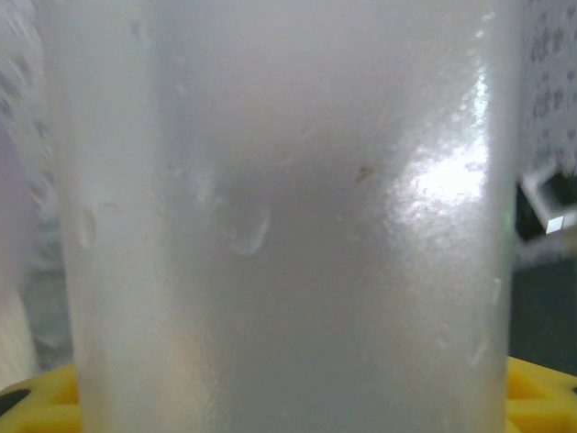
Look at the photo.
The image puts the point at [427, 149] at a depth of five centimetres.
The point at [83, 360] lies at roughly six centimetres from the camera.
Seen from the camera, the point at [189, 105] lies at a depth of five centimetres.
